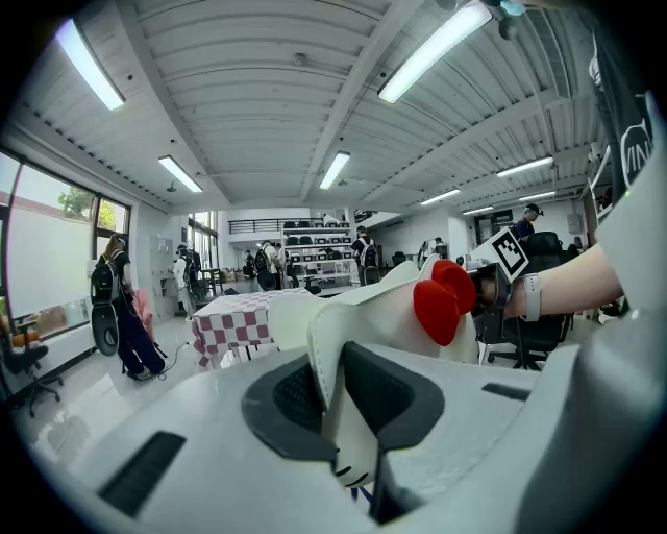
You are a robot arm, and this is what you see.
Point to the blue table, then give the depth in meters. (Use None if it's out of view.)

None

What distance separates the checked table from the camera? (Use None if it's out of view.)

Its depth is about 0.83 metres.

